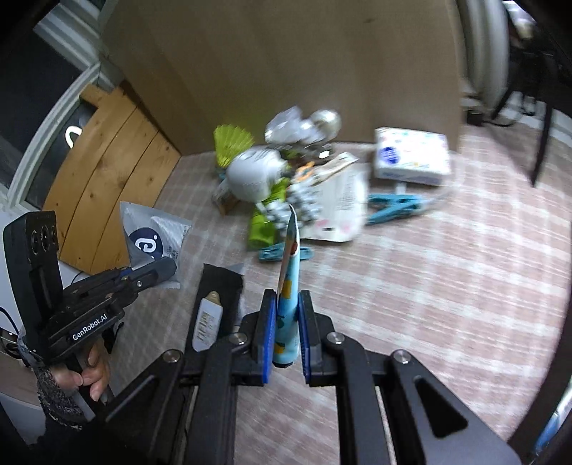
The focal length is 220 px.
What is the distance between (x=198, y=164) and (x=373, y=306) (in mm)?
409

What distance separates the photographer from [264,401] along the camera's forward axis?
177 mm

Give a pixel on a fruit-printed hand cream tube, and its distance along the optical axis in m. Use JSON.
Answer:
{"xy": [289, 286], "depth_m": 0.101}

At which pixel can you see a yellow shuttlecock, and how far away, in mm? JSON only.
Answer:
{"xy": [232, 143], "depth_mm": 312}

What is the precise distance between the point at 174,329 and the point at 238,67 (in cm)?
35.5

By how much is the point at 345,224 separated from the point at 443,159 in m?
0.12

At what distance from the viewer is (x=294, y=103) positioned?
0.24 meters

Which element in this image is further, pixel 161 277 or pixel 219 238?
pixel 219 238

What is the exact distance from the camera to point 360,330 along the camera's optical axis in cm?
17.2

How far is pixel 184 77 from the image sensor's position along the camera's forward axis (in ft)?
0.80

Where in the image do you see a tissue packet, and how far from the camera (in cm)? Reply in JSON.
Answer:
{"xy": [412, 155], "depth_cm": 17.7}

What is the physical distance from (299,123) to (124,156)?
408 millimetres

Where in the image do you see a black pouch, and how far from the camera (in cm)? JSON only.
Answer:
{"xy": [217, 282], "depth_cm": 24.3}

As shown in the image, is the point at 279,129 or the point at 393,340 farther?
the point at 279,129

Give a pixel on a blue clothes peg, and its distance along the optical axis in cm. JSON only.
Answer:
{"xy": [393, 206], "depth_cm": 18.4}

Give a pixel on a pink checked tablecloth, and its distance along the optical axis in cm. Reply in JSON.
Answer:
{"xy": [447, 278], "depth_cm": 15.1}

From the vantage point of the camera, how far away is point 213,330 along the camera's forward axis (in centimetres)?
22.4

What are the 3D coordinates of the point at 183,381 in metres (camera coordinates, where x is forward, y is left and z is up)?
(0.053, 0.033, -0.046)

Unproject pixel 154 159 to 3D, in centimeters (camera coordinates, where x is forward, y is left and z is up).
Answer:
(42.5, 31.6, 18.8)

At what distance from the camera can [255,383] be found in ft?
0.19

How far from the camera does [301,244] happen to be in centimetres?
23.3

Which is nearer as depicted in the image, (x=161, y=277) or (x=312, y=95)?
(x=161, y=277)

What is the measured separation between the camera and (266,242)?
0.23m
